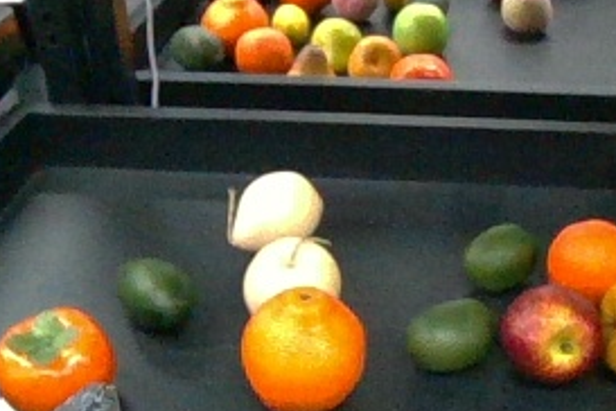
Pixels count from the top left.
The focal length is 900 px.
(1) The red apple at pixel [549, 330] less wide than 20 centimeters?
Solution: yep
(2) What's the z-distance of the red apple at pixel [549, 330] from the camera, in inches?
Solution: 28 inches
